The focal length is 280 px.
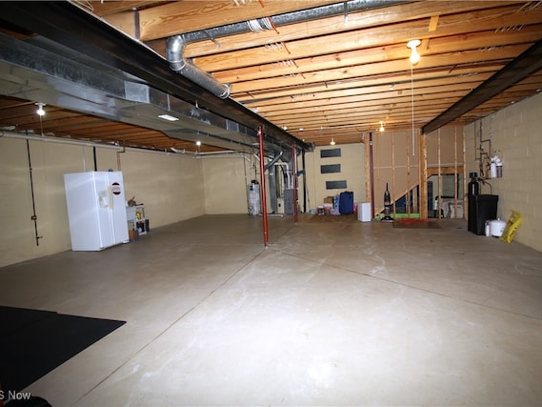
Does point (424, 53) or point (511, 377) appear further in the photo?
point (424, 53)

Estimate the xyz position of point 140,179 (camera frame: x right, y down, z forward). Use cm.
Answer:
(-378, -69, 845)

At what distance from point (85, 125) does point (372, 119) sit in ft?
18.6

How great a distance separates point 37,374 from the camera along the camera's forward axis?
2131 mm

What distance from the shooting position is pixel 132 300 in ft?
10.9

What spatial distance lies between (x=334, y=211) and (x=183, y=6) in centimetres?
837

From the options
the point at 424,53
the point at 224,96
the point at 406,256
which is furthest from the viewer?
the point at 406,256

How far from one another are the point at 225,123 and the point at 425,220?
19.7ft

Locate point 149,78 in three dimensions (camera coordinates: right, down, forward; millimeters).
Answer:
(-1125, -1156, 2688)

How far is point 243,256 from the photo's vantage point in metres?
4.95

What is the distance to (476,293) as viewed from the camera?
295 centimetres

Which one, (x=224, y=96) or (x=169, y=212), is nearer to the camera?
(x=224, y=96)

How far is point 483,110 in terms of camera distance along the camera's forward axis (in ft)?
17.8

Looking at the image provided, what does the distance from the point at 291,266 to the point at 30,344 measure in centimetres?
295

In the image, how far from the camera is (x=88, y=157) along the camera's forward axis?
707cm

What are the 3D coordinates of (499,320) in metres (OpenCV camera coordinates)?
(1.99, 1.02, 2.39)

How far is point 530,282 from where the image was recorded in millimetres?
3137

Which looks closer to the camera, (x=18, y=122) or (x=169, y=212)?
(x=18, y=122)

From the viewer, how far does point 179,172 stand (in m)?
10.1

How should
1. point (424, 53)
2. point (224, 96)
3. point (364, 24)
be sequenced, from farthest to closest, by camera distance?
point (224, 96), point (424, 53), point (364, 24)

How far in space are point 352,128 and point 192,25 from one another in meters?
5.64

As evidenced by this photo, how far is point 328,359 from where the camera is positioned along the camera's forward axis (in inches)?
80.6

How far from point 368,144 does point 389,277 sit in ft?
19.0
